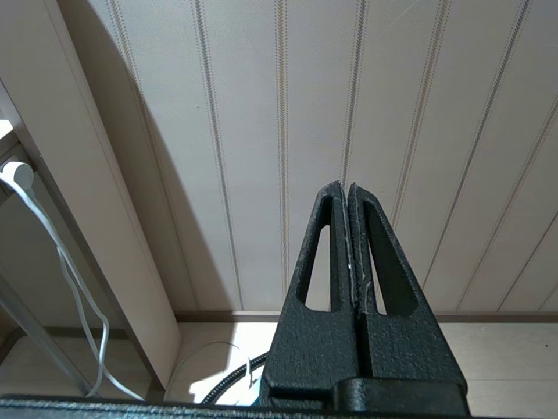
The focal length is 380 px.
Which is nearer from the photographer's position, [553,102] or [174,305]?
[553,102]

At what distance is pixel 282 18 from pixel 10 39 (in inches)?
13.33

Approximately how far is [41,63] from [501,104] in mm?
678

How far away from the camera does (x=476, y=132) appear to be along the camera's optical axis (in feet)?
2.074

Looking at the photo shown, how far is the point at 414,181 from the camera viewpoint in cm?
71.7

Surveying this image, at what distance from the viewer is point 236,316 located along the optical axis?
3.543 ft

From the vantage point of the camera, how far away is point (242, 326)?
3.527 ft

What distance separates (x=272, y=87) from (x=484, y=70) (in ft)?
1.111

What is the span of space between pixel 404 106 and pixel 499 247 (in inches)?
16.74

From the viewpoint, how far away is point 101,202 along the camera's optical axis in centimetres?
65.9

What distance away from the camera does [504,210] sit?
2.414ft

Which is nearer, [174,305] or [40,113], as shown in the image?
[40,113]

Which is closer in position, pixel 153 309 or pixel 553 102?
pixel 553 102

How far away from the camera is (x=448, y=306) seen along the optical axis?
0.962 metres

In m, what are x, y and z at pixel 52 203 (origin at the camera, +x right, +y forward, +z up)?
(-0.310, 0.545, 0.008)

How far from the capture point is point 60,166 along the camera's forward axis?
54.5cm

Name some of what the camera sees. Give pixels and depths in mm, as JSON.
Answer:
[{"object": "panelled wall", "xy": [460, 146], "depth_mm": 654}]

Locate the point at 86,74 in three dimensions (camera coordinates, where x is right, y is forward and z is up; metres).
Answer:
(-0.320, 0.658, 0.226)
